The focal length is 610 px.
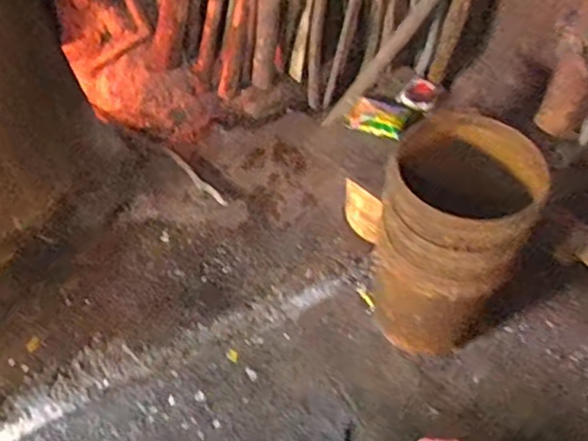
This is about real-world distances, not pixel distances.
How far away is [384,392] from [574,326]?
566 millimetres

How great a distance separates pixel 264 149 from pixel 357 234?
1.687ft

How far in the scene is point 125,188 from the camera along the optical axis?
77.46 inches

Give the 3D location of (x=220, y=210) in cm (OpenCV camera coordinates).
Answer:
(-23.2, -3.0, 194.3)

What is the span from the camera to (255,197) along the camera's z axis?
2.009 metres

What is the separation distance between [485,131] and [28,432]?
1.304 meters

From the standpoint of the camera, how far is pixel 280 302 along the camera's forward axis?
5.684 ft

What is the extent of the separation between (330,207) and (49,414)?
101.4 centimetres

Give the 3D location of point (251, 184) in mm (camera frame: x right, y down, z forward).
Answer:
(-142, -120, 2042)

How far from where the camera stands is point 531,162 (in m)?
1.355

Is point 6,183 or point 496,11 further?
point 496,11

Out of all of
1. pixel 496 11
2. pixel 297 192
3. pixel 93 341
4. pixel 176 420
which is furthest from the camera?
pixel 496 11

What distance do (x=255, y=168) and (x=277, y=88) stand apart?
1.086ft

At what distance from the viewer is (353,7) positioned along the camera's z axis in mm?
2062

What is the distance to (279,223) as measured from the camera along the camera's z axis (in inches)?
76.65

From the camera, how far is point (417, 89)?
1.637 m

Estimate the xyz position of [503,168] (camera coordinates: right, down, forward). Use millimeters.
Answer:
(468, -116, 1379)

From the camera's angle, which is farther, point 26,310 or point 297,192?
point 297,192

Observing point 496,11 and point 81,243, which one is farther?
point 496,11

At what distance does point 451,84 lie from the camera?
2338 millimetres

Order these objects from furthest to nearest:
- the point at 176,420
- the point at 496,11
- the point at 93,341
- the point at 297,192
1. the point at 496,11
2. the point at 297,192
3. the point at 93,341
4. the point at 176,420

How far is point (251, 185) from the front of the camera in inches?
80.23

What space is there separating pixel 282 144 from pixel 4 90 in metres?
0.904
